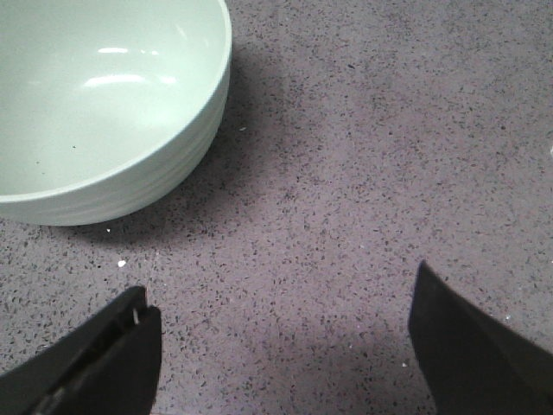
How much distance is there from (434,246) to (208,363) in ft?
0.508

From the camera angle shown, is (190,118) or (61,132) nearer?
(190,118)

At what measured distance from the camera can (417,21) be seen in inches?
14.77

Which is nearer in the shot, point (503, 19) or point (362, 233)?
point (362, 233)

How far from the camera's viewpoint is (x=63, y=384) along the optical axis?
71 mm

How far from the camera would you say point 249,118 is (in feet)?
1.078

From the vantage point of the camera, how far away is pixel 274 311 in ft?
0.837

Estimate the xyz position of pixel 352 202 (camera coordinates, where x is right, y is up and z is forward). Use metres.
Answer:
(0.054, -0.004, 0.289)

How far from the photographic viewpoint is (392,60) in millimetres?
353

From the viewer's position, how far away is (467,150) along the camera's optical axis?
30.6 cm

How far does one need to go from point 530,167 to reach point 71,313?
0.316 meters

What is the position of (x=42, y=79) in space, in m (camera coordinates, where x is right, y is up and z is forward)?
(-0.170, 0.087, 0.316)

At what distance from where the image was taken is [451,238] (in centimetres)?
27.4

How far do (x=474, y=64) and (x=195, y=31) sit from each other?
0.731 ft

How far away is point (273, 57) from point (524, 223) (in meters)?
0.227

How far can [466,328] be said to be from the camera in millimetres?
86

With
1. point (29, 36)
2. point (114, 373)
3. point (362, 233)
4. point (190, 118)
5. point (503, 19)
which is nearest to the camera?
point (114, 373)

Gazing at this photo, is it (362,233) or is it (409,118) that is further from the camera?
(409,118)

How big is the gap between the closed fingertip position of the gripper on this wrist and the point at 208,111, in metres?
0.134

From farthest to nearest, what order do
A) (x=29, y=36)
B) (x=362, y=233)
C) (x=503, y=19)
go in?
(x=503, y=19), (x=29, y=36), (x=362, y=233)

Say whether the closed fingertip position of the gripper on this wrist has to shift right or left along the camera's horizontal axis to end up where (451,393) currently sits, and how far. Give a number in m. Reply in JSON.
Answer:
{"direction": "right", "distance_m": 0.035}

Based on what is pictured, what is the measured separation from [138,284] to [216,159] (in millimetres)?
102

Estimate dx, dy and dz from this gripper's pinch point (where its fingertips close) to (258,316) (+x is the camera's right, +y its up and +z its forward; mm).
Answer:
(-12, -39, 138)

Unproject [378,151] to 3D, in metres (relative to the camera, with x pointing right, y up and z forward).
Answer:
(0.076, 0.033, 0.309)

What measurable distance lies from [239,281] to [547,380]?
0.686 ft

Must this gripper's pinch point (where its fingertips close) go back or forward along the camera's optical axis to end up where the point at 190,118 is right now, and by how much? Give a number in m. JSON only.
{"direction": "forward", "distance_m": 0.089}

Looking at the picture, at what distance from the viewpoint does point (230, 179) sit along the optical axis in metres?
0.302
